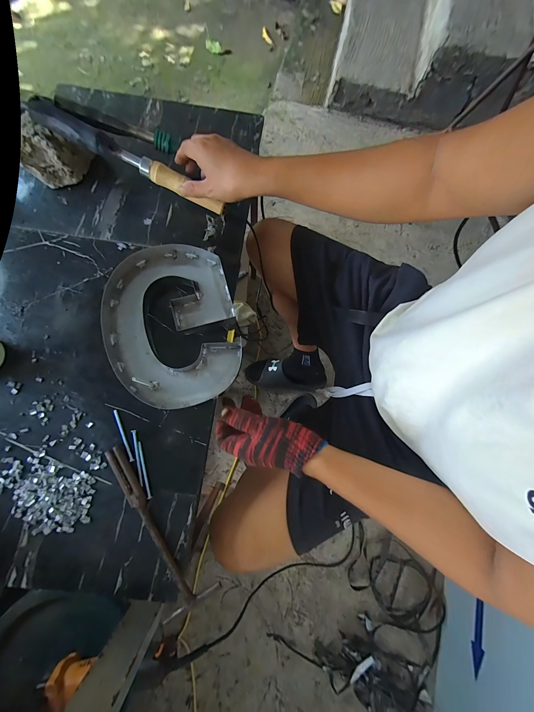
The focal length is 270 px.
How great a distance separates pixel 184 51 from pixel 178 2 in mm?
396

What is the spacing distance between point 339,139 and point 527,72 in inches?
28.50

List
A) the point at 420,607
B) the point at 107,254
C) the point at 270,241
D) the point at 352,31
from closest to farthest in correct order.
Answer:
the point at 107,254
the point at 270,241
the point at 420,607
the point at 352,31

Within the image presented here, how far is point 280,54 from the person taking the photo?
1.717m

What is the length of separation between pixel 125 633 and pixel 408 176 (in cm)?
75.0

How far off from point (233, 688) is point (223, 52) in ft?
9.774

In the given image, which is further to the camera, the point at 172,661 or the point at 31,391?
the point at 172,661

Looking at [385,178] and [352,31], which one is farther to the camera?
[352,31]

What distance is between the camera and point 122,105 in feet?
1.723

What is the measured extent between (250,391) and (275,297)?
16.53 inches

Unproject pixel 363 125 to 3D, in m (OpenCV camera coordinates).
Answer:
(0.489, -1.177, 1.365)

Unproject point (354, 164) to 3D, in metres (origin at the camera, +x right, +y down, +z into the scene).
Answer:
(0.113, -0.247, 0.345)

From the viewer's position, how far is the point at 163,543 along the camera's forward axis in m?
0.346

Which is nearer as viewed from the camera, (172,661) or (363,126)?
(172,661)

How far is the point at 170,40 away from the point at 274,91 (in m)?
0.781

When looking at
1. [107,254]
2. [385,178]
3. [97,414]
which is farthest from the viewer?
[107,254]

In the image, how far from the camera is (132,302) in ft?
1.402

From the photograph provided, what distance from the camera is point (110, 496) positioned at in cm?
36.3

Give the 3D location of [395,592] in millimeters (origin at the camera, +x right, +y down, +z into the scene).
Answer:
(413, 757, 859)

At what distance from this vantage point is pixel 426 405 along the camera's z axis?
34.2 cm

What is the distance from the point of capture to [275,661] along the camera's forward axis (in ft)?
2.618

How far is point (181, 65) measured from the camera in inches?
62.66

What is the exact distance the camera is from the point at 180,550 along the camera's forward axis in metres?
0.355
